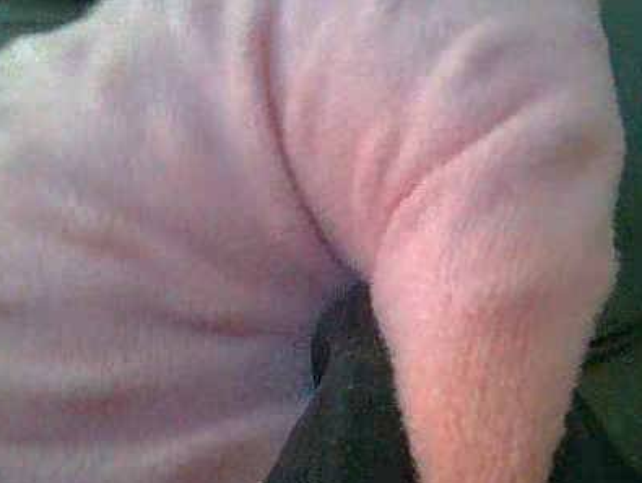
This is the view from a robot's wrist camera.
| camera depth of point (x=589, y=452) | 5.8 centimeters |
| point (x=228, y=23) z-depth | 10.8 centimeters |
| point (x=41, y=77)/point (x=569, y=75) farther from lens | Point (x=41, y=77) |
